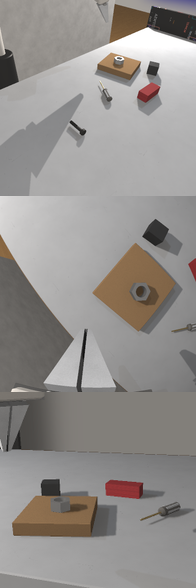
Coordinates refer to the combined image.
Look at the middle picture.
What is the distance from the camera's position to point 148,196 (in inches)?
10.13

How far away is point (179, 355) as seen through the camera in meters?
0.296

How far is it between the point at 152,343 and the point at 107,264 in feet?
0.676

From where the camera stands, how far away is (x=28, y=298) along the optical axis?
813 mm

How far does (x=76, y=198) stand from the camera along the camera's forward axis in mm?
251

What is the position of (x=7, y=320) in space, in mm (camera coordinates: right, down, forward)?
(-395, 119, 491)

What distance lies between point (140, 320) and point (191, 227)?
0.913 feet

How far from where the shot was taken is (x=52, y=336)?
0.769 m

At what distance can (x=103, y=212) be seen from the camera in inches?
10.13

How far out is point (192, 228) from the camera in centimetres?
26.9

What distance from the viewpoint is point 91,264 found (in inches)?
10.48

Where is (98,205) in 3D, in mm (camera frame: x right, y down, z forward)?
(1, -195, 255)
